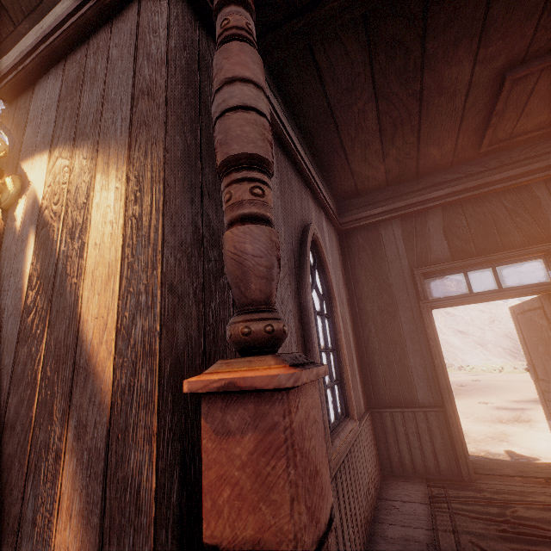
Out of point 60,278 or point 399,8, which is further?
point 399,8

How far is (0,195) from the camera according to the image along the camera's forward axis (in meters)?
1.67

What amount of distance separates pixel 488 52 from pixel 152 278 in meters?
3.72

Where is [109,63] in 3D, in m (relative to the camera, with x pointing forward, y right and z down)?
(1.54, -0.93, -1.19)

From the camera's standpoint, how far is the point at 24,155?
5.81ft

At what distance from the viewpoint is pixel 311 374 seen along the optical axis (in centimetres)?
80

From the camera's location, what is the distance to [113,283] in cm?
110

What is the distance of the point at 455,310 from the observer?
33969mm

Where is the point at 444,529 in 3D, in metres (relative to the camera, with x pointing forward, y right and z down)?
(2.60, 1.59, 2.39)

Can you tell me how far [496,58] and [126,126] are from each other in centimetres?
354

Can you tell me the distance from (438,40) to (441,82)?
1.62 ft

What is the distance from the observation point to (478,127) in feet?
11.9

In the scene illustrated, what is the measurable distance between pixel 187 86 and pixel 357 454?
347 centimetres

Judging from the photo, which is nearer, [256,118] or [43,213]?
[256,118]

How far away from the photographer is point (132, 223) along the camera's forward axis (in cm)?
113

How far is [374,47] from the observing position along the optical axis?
8.31 feet

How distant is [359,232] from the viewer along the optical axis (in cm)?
483

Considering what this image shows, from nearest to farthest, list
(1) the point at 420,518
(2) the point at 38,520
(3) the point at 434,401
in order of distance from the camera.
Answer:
(2) the point at 38,520
(1) the point at 420,518
(3) the point at 434,401

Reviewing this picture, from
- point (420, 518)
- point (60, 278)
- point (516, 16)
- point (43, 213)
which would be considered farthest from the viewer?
point (420, 518)

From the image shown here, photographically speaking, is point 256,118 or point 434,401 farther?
point 434,401

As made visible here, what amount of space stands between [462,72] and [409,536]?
4.59 m

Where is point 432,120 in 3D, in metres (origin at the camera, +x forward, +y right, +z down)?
(3.42, 1.95, -1.93)

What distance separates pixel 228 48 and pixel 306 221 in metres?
2.00
